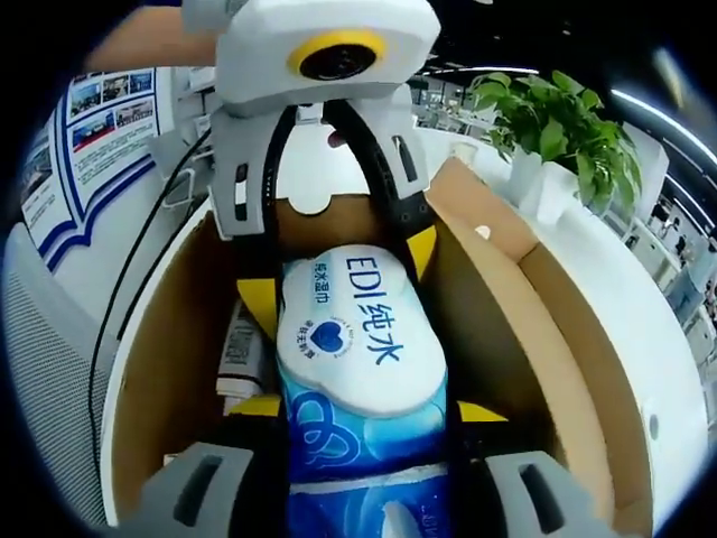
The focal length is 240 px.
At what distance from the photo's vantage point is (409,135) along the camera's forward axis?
103mm

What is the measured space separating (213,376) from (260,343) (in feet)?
0.129

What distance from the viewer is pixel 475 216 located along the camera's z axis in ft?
0.617

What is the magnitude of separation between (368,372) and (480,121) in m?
6.024

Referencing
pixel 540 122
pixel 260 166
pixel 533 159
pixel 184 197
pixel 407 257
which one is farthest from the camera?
pixel 184 197

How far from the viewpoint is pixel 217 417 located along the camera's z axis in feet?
0.342

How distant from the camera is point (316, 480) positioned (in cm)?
6.8

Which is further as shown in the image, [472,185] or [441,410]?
[472,185]

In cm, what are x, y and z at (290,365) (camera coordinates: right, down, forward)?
(-3.3, 3.2, 9.0)

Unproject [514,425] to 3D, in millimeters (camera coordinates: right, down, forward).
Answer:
(56, 53, 67)

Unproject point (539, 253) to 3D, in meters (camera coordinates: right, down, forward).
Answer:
(0.176, -0.036, 0.199)

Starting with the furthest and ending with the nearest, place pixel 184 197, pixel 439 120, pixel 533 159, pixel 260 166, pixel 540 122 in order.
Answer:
pixel 439 120
pixel 184 197
pixel 533 159
pixel 540 122
pixel 260 166

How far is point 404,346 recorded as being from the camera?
0.099 m

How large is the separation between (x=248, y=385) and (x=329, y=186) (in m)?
0.346

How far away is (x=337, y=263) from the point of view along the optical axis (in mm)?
135

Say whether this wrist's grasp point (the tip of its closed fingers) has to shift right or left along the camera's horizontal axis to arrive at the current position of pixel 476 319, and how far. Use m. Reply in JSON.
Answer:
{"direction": "right", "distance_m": 0.037}

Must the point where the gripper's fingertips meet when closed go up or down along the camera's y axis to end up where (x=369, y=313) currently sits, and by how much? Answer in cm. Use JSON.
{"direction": "up", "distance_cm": 4.3}

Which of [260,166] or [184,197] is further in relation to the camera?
[184,197]

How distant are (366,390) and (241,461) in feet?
0.171

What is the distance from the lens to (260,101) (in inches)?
2.51

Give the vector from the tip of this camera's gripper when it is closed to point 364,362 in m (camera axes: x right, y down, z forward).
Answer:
(-0.013, -0.026, -0.036)

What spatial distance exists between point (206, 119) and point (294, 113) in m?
2.317

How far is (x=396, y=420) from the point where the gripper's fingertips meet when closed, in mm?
48

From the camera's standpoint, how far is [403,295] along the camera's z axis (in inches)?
4.85

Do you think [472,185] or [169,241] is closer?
[472,185]

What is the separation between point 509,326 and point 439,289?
0.056 metres

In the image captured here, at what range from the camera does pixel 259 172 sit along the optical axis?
91mm
